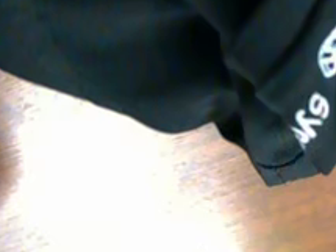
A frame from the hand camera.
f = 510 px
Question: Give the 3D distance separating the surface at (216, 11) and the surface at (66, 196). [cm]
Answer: About 16.7 centimeters.

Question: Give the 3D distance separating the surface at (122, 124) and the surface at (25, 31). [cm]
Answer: About 8.9 centimeters.

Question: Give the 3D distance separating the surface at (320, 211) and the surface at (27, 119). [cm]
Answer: About 16.5 centimeters.

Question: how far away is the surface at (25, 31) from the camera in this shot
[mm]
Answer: About 170 millimeters.

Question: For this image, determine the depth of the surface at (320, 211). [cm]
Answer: About 28.8 centimeters.

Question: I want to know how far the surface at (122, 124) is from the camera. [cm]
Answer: About 25.1 centimeters.

